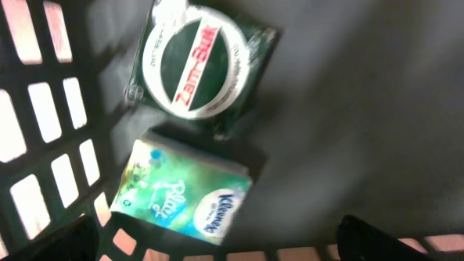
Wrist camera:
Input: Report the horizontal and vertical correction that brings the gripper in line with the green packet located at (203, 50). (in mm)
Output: Left: 5 mm; up: 56 mm.
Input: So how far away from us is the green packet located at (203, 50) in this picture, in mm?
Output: 132 mm.
